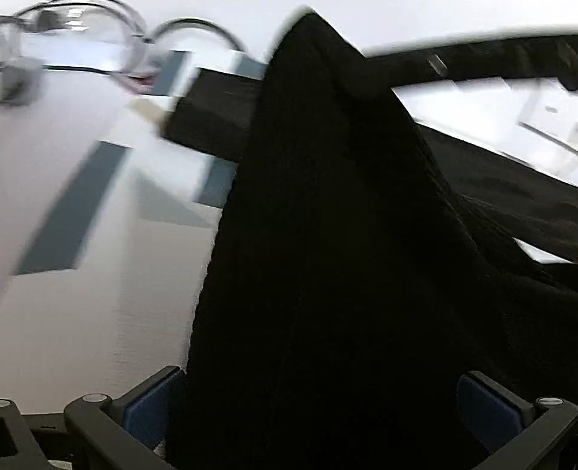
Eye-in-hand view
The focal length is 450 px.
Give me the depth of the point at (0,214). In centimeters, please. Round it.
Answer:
21
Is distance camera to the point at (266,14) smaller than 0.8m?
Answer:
yes
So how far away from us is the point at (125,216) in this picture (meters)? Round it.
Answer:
0.25
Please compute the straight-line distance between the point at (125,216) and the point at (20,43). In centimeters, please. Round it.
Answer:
39
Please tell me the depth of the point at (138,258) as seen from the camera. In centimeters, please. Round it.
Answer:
23
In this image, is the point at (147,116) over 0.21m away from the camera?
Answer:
yes
